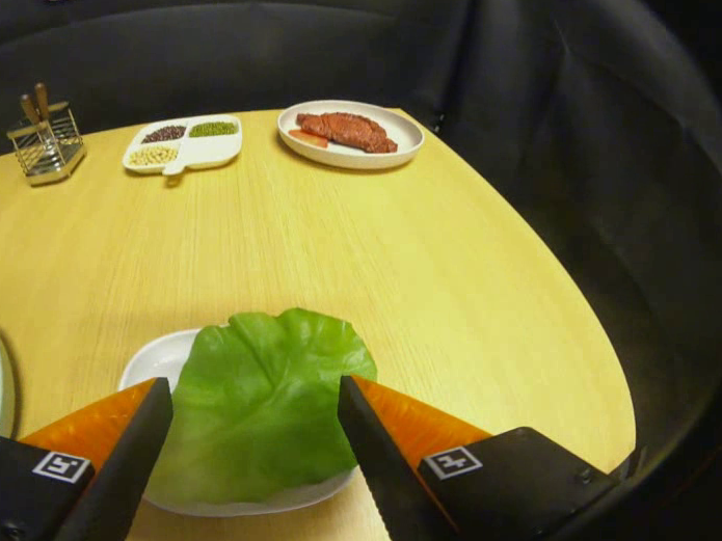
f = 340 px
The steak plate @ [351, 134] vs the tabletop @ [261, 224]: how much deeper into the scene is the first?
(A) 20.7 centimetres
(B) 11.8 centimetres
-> (B) 11.8 centimetres
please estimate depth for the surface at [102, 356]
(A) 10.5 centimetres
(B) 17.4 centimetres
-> (B) 17.4 centimetres
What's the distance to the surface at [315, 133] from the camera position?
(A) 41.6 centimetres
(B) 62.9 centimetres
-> (A) 41.6 centimetres
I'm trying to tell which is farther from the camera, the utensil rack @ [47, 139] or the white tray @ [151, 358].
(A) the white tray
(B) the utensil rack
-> (B) the utensil rack
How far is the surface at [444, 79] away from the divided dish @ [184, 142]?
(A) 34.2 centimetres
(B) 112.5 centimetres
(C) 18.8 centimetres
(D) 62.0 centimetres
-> (D) 62.0 centimetres
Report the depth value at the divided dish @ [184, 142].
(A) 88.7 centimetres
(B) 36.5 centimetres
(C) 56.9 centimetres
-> (B) 36.5 centimetres
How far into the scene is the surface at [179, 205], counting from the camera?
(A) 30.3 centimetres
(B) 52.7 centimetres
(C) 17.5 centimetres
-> (A) 30.3 centimetres
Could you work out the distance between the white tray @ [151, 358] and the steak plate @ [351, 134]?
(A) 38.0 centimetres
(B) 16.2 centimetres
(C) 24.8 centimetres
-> (A) 38.0 centimetres
